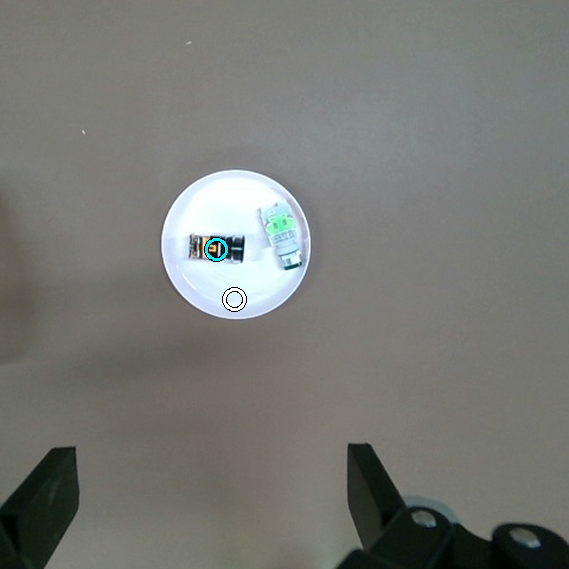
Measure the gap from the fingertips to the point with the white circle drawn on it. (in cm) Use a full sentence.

From the end effector fingertips to the point with the white circle drawn on it it is 42.9 centimeters.

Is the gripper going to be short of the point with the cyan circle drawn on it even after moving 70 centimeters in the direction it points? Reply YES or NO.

NO.

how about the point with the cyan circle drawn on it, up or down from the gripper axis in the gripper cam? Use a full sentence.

Going by the hand-eye camera, the hand must shift toward the point with the cyan circle drawn on it up.

